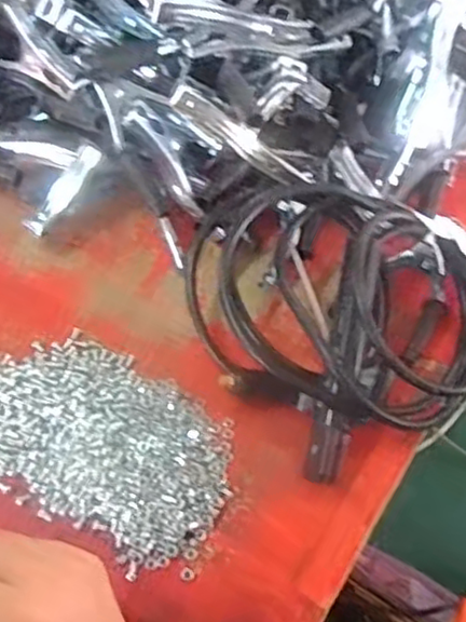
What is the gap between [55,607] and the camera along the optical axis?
0.304 m

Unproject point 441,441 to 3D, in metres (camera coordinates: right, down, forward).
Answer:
(0.435, 0.272, 1.465)

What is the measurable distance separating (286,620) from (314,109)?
40.6 centimetres

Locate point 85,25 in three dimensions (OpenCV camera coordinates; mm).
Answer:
(-119, -230, 583)

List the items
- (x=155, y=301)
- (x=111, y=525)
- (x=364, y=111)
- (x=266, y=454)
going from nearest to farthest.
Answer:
(x=111, y=525), (x=266, y=454), (x=155, y=301), (x=364, y=111)

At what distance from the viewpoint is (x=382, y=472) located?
54.0 centimetres

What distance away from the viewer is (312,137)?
629 mm

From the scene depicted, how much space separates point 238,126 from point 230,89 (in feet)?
0.098

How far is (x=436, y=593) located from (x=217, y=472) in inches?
17.07

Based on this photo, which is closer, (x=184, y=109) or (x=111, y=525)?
(x=111, y=525)

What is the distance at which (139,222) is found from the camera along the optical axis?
642 millimetres

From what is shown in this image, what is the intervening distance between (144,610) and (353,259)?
0.997 feet

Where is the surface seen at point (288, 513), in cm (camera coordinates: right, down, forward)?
(4.2, 15.3, 52.2)

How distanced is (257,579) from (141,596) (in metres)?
0.084

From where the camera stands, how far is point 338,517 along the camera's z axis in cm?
52.2

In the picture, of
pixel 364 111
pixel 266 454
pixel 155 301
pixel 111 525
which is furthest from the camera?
pixel 364 111

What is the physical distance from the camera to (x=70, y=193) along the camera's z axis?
604mm

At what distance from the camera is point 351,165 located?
64.1 cm

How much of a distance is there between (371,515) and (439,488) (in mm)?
1001

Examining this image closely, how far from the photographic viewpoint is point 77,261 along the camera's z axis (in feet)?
2.026

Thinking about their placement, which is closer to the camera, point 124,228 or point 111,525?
point 111,525

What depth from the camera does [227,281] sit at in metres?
0.548

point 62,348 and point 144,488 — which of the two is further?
point 62,348
